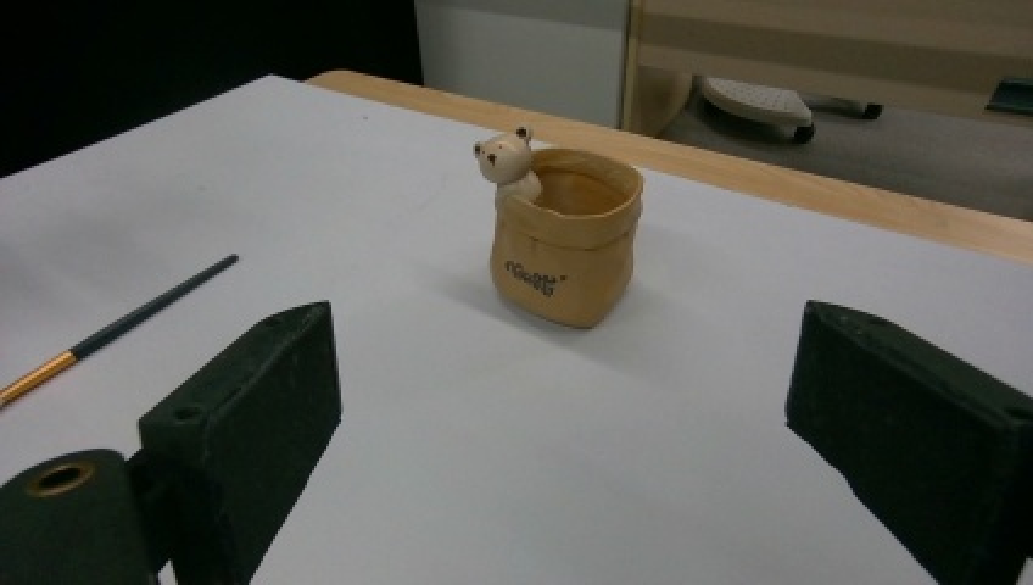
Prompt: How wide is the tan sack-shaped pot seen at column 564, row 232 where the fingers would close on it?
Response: 73 mm.

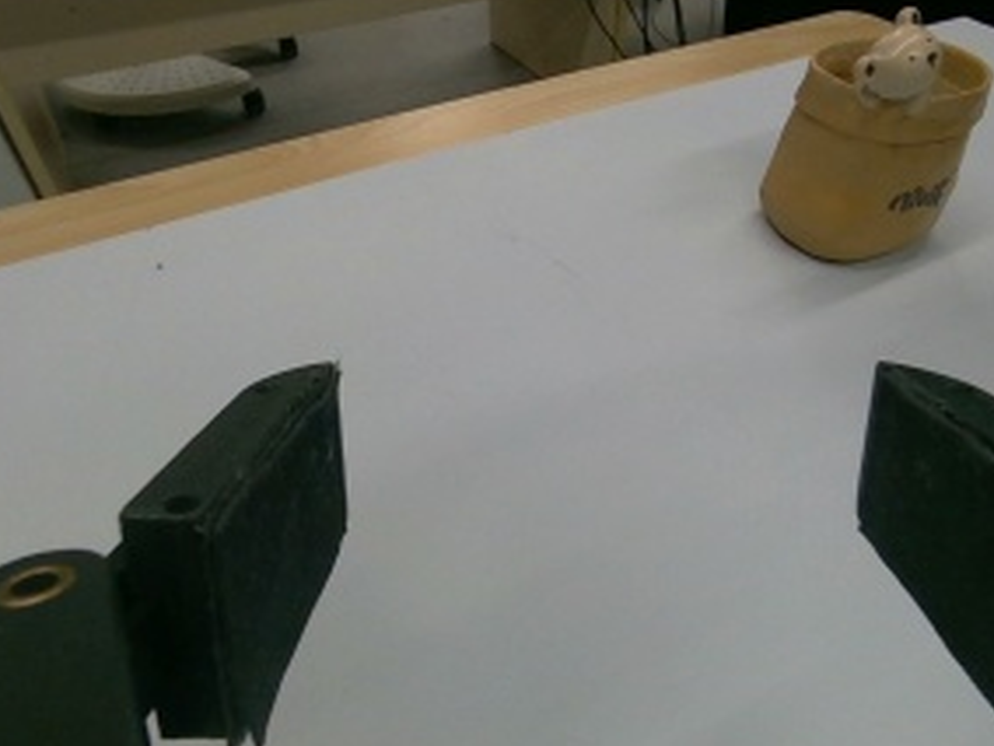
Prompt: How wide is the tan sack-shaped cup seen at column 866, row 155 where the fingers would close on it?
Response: 75 mm.

